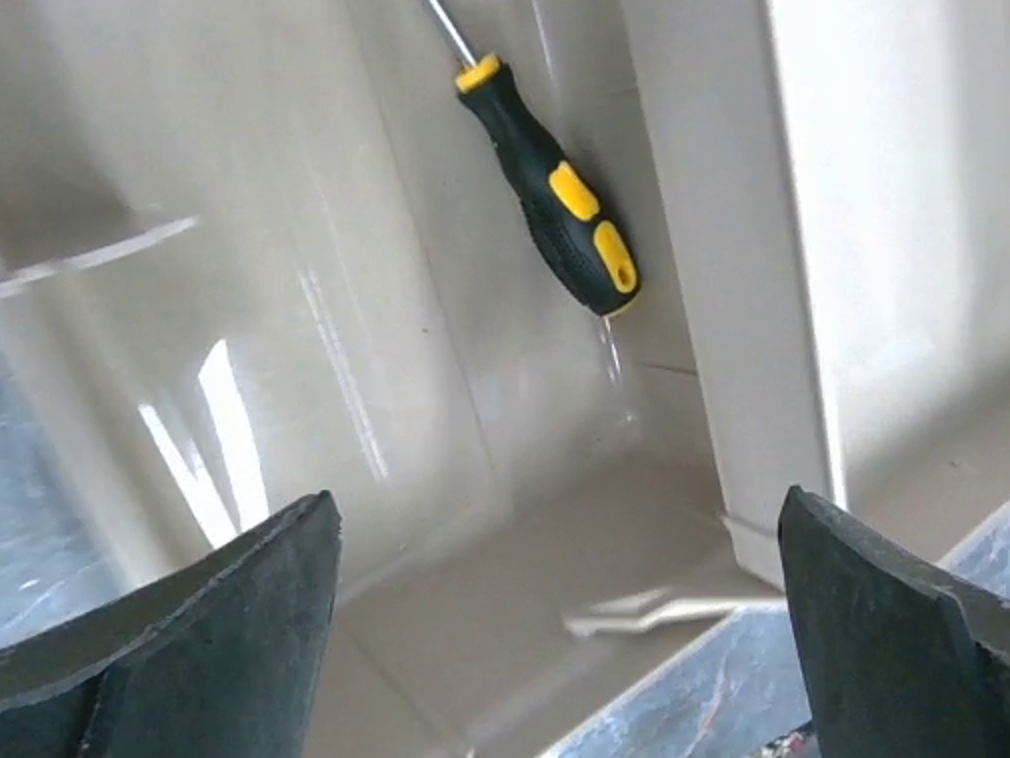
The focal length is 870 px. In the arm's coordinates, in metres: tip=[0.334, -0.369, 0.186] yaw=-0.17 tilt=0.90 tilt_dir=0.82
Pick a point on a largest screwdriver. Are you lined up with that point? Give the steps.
Largest screwdriver: pixel (573, 227)
Where the gripper would land if lowered vertically: (274, 396)
Error right in the image: about 0.100 m
Error up in the image: about 0.056 m
Image right, in the arm's axes = (cos(yaw), sin(yaw)) = (cos(-0.17), sin(-0.17)) = (0.986, -0.169)
Image up, in the arm's axes = (-sin(yaw), cos(yaw)) = (0.169, 0.986)
Move = error right * image right + error up * image up = 0.100 * (0.986, -0.169) + 0.056 * (0.169, 0.986) = (0.108, 0.038) m
New position = tip + move = (0.334, -0.369) + (0.108, 0.038) = (0.442, -0.331) m
Distance to move = sqrt(0.108^2 + 0.038^2) = 0.114 m
Lined up (within 0.02 m)? 0.114 >= 0.02, so no
